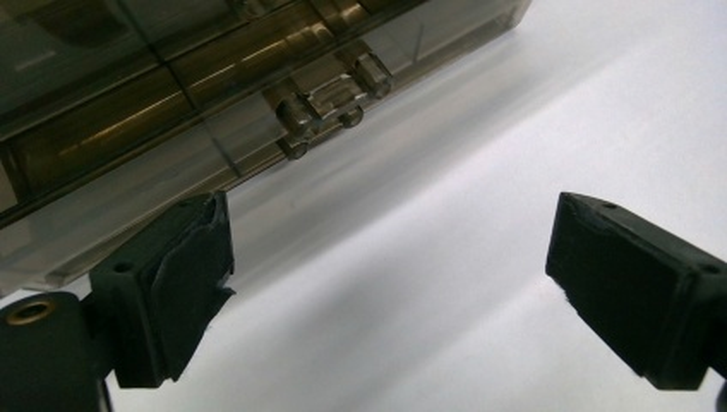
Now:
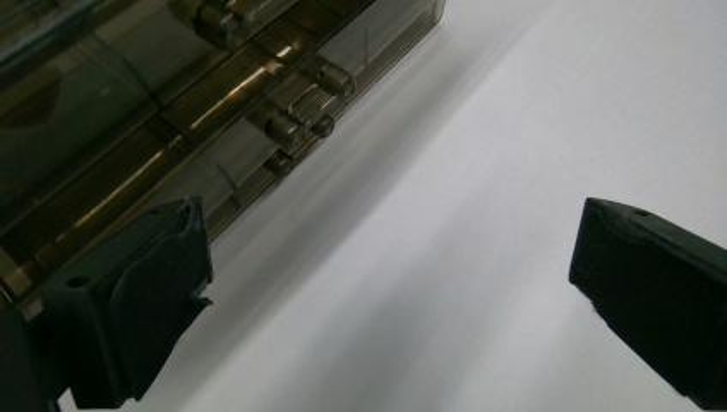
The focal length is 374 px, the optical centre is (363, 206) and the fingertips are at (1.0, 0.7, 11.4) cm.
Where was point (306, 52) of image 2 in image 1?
[349, 32]
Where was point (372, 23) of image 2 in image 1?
[431, 16]
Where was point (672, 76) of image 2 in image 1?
out of view
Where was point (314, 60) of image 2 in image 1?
[356, 45]
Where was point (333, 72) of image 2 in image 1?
[370, 66]
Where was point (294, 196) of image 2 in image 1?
[302, 179]
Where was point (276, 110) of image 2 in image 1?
[295, 94]
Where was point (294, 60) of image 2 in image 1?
[336, 36]
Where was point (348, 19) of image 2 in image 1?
[410, 5]
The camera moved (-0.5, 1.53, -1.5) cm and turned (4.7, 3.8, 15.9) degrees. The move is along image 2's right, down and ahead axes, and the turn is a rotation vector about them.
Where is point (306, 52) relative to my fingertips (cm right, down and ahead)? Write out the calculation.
In image 1: (349, 32)
Lens distortion: small
Without the rotation = (349, 32) rotated by (-4.7, -3.8, -15.9) degrees = (283, 80)
Disparity in y = 80 − 52 = 28 px
Pixels from centre = 80 − 206 = -126 px
Depth = (focal length × move down − pixels from centre × move ahead) ÷ disparity = (374 × 1.53 − (-126) × (-1.5)) ÷ 28 = (572.22 − 189) ÷ 28 = 383.22 ÷ 28 = 13.7 cm
Right of the camera = (x − centre x) × depth ÷ focal length = (306 − 363) × 13.7 ÷ 374 = -2.1 cm
Down from the camera = (y − centre y) × depth ÷ focal length = (52 − 206) × 13.7 ÷ 374 = -5.6 cm
From the fingertips = (right, down, depth) − fingertips = (-2.1, -5.6, 13.7) − (1.0, 0.7, 11.4) = (-3.1, -6.3, 2.3) cm
Between the fingers? no
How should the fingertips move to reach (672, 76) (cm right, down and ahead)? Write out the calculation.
In image 1: out of view, so can't triangulate
Estimated depth ≈ 20.1 cm
Right of the camera ≈ 16.8 cm
Down from the camera ≈ -7.1 cm
From the fingertips = (right, down, depth) − fingertips = (16.8, -7.1, 20.1) − (1.0, 0.7, 11.4) = (15.8, -7.8, 8.7) cm
Between the fingers? no
